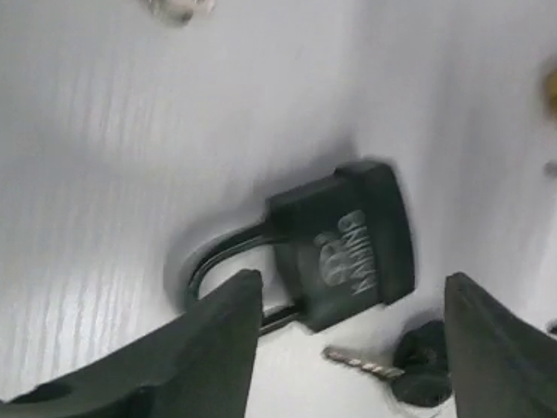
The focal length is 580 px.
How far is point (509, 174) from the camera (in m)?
0.293
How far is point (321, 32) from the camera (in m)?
0.219
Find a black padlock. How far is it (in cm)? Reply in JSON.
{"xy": [336, 229], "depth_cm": 20.6}
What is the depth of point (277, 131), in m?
0.216
